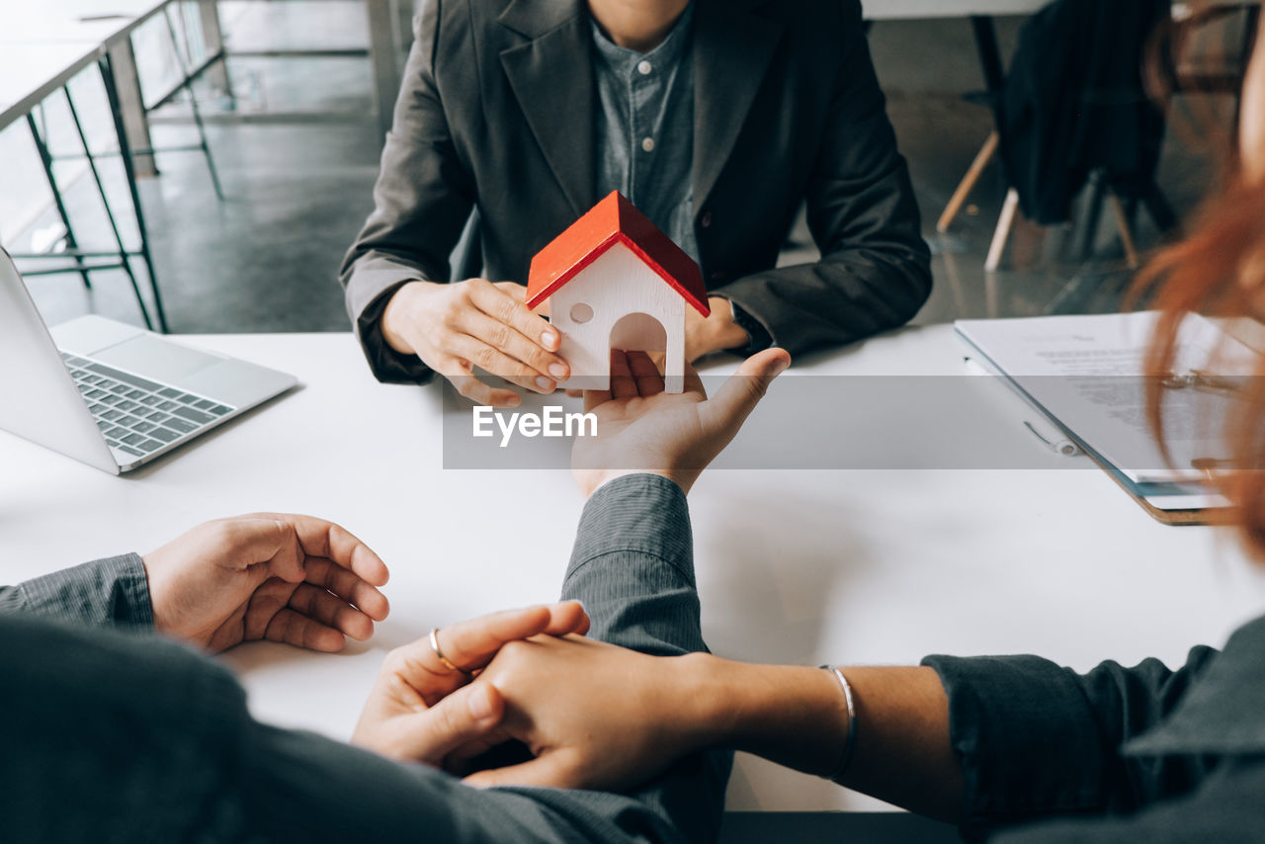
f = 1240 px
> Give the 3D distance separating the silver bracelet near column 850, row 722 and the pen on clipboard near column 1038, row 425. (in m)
It's about 0.352 metres.
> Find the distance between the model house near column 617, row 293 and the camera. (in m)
Somewhere near 0.825 metres.
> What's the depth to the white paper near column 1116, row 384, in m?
About 0.934 metres.
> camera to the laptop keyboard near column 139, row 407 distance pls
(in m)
0.917 metres or so.
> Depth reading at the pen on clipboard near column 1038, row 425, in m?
Around 0.915 metres.
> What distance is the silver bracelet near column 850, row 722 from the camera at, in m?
0.660 metres or so.
